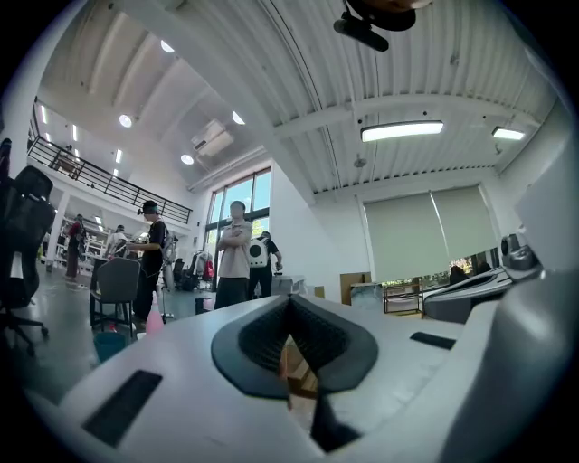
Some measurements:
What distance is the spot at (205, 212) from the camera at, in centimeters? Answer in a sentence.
The spot at (205, 212) sits 567 centimeters from the camera.
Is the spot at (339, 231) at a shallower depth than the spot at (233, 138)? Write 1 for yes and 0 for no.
1
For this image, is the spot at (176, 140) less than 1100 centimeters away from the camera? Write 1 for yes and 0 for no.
1
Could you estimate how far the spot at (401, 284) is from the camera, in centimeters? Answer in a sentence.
Relative to the camera, the spot at (401, 284) sits at a depth of 210 centimeters.
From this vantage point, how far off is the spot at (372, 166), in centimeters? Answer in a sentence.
Along the camera's viewing axis, the spot at (372, 166) is 229 centimeters out.
